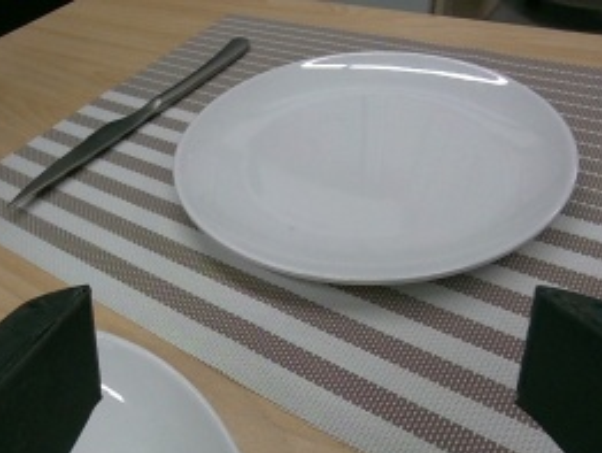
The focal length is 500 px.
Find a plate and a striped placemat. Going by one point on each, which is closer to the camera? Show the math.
Plate: pixel (375, 166), depth ≈ 26.7 cm
Striped placemat: pixel (387, 362), depth ≈ 19.1 cm
Depths: 19.1 < 26.7
Closer: striped placemat
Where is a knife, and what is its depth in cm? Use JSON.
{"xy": [106, 136], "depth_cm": 31.9}
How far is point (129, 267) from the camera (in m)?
0.244
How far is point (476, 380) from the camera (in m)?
0.182
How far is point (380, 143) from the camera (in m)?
0.280
